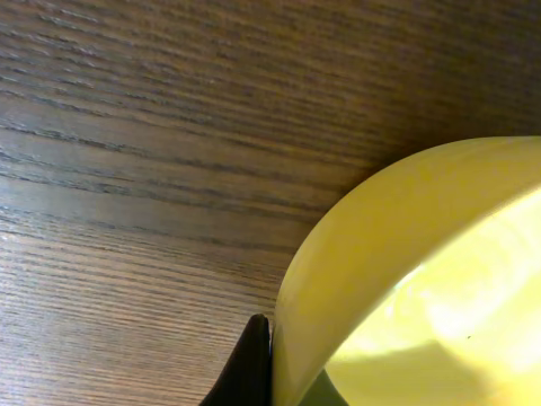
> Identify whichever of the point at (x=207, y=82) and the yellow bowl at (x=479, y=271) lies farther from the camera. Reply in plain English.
the yellow bowl at (x=479, y=271)
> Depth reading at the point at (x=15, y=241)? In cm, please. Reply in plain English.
It's 9.6 centimetres away.
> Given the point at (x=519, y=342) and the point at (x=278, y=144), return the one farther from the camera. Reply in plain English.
The point at (x=519, y=342) is the more distant one.
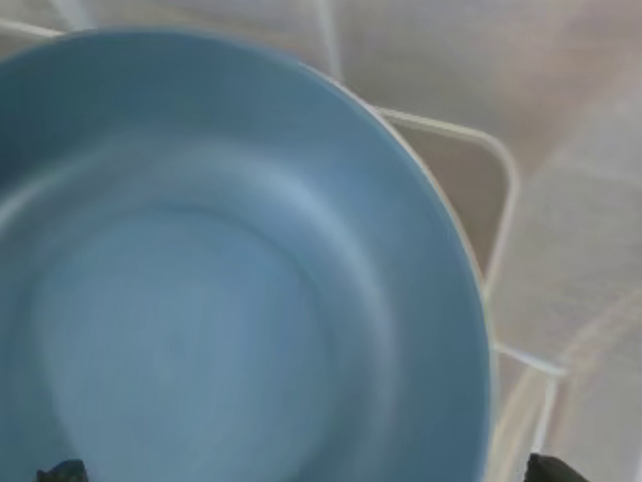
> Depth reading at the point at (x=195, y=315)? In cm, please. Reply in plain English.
It's 21.5 centimetres away.
